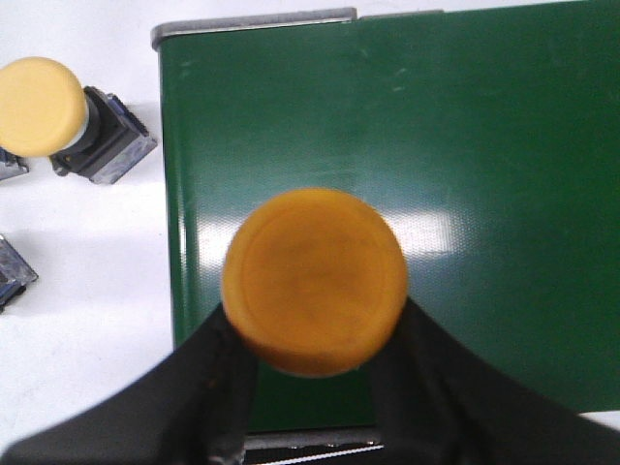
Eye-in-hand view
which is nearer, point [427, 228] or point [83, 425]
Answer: point [83, 425]
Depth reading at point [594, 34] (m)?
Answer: ~0.178 m
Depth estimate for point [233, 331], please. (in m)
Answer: ~0.097 m
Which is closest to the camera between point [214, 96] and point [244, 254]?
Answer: point [244, 254]
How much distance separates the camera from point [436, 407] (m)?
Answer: ~0.079 m
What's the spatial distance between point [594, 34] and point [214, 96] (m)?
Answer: ~0.144 m
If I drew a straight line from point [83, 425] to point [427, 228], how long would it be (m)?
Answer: ~0.135 m
